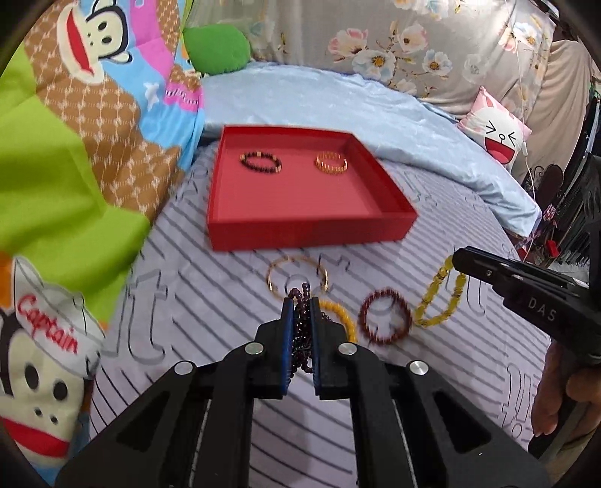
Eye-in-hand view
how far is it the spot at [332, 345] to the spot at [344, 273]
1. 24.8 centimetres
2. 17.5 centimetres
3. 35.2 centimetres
2
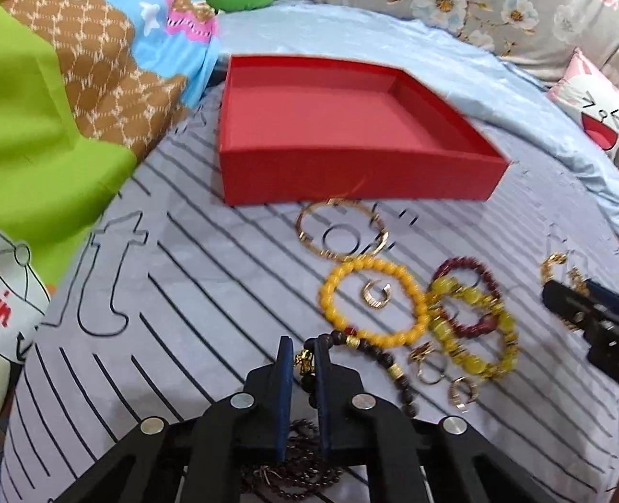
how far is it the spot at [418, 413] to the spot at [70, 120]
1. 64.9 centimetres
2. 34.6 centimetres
2
